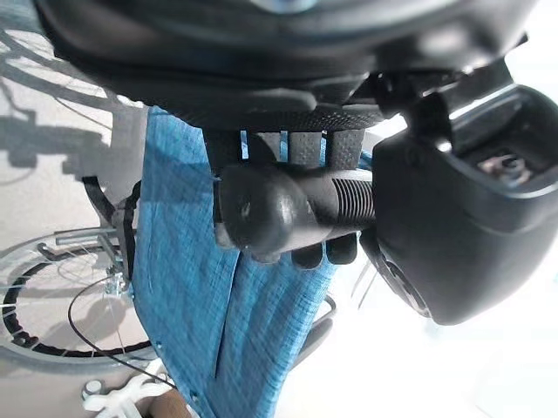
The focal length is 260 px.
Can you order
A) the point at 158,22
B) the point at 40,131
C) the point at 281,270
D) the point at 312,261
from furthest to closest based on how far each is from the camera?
the point at 40,131, the point at 281,270, the point at 312,261, the point at 158,22

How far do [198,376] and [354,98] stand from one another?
44.5cm

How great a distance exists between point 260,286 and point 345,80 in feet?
0.837

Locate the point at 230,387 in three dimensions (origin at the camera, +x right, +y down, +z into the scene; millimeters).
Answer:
(-77, 213, 327)

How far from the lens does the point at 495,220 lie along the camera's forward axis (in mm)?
54

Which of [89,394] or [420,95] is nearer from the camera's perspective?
[420,95]

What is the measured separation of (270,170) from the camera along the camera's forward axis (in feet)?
0.302

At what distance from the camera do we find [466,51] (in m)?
0.050

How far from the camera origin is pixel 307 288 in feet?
0.792

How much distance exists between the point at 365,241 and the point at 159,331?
495 millimetres

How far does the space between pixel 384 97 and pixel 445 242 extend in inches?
1.51

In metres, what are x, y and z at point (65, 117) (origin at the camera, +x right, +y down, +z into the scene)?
(-0.557, -0.246, 0.646)

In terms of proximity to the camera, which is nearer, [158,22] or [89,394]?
[158,22]

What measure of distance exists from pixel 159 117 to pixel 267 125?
40.4cm

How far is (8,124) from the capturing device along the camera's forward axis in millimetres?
586

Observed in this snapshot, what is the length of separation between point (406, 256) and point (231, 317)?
28.5 cm

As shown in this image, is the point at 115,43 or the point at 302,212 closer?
the point at 115,43

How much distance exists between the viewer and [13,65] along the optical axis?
21.58 inches

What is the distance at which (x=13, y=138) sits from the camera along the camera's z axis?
603 millimetres

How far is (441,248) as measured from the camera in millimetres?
67

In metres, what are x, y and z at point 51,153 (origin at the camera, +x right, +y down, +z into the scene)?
(-0.605, -0.160, 0.660)

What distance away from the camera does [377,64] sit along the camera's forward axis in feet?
0.170

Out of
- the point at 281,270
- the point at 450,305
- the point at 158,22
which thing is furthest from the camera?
the point at 281,270
